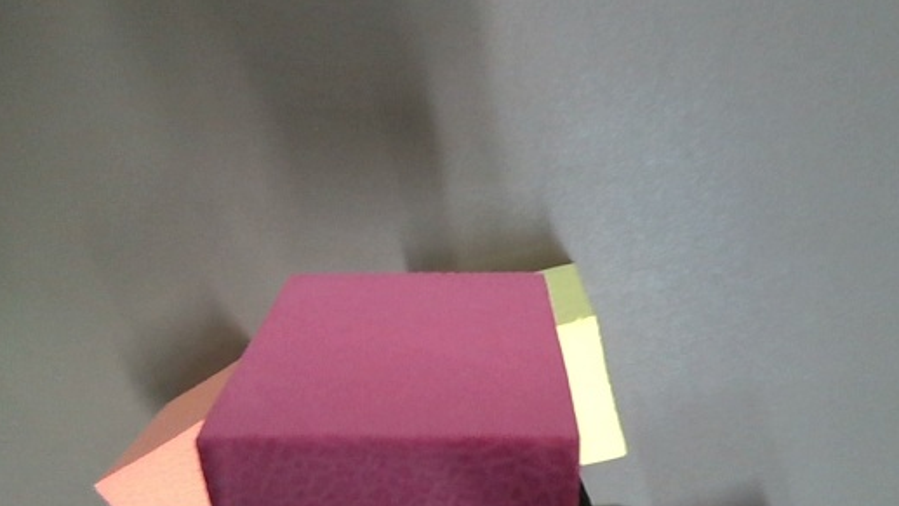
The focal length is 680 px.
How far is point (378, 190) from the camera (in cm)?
28.8
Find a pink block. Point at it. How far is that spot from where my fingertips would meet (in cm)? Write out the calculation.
Where the fingertips would meet: at (416, 463), depth ≈ 16.4 cm
Pink block: at (390, 437), depth ≈ 10.0 cm
Forward = object depth − fingertip depth = 10.0 − 16.4 = -6.4 cm
Right of the fingertips ≈ 0.0 cm
Down from the fingertips ≈ -2.7 cm
Distance = √(forward² + right² + down²) = √((-6.4)² + 0.0² + (-2.7)²) = 6.9 cm
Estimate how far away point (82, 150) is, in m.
0.29
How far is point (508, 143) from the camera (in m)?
0.28
